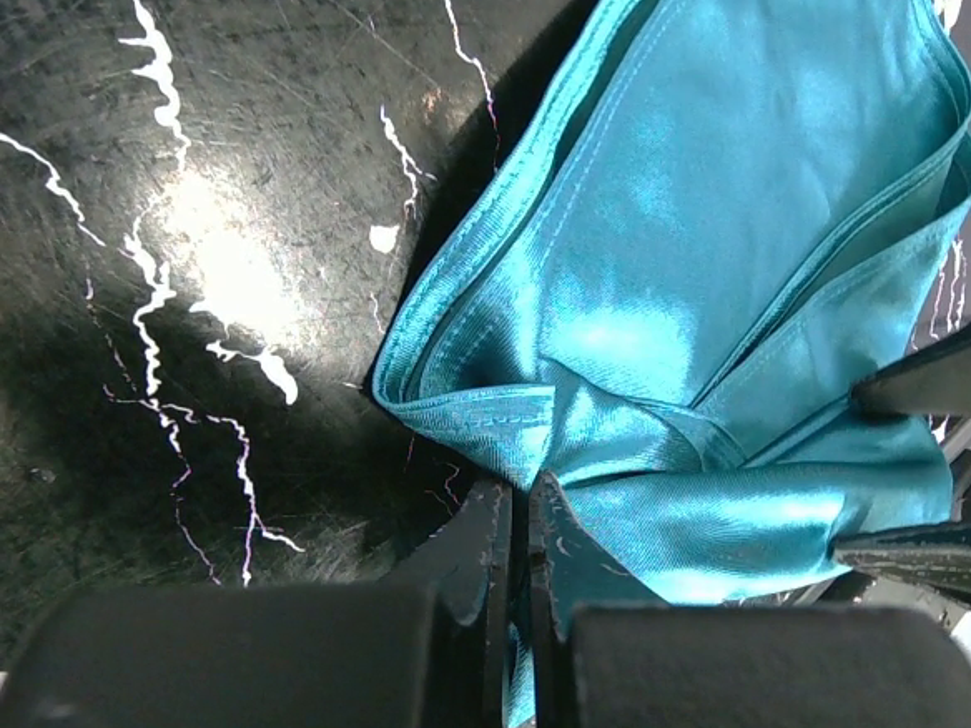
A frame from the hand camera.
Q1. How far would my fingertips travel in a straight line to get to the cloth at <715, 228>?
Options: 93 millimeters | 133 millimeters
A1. 93 millimeters

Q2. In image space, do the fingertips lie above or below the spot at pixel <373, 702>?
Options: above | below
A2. above

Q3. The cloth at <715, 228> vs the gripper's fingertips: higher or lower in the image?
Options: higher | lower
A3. higher

